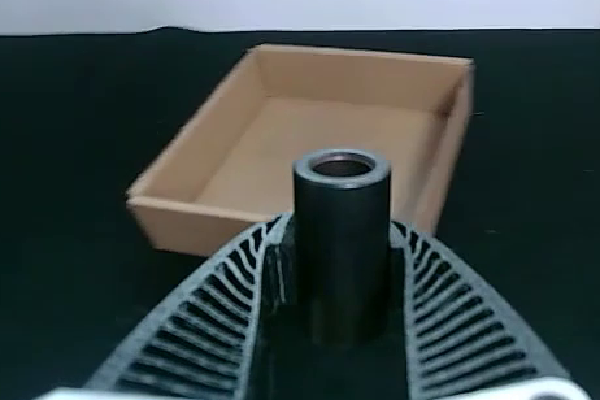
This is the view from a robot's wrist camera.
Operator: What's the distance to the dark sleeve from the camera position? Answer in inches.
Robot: I'd estimate 4.4 inches.
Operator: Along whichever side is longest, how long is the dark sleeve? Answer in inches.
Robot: Probably 1.6 inches.
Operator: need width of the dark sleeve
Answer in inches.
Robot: Maybe 0.8 inches.
